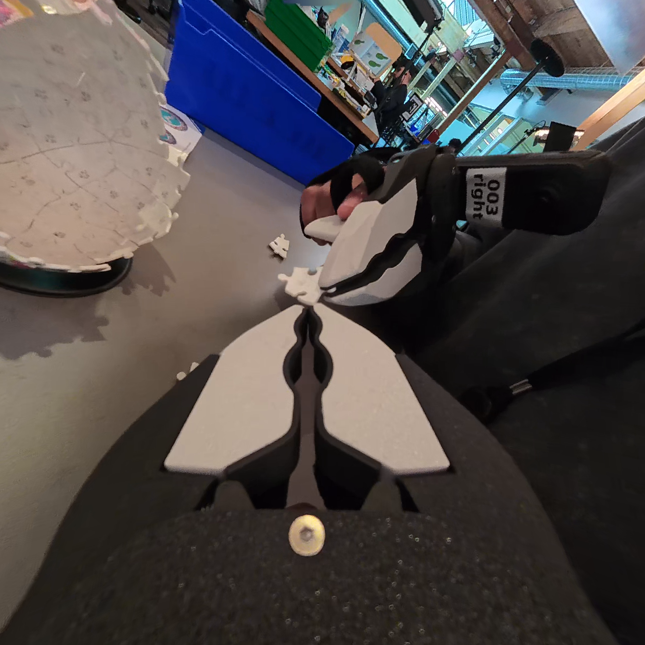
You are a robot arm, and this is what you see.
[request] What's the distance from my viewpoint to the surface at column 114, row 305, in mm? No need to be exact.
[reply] 186
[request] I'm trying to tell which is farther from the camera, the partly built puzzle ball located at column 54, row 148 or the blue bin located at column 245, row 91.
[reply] blue bin
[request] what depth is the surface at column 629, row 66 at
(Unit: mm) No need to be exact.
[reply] 3195
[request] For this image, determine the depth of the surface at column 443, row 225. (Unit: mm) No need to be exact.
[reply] 223
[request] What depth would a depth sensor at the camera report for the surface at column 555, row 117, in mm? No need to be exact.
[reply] 4814
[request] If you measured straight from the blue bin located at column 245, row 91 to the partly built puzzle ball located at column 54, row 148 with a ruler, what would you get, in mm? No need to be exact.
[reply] 302
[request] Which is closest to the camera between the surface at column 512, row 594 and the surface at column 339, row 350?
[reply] surface at column 512, row 594
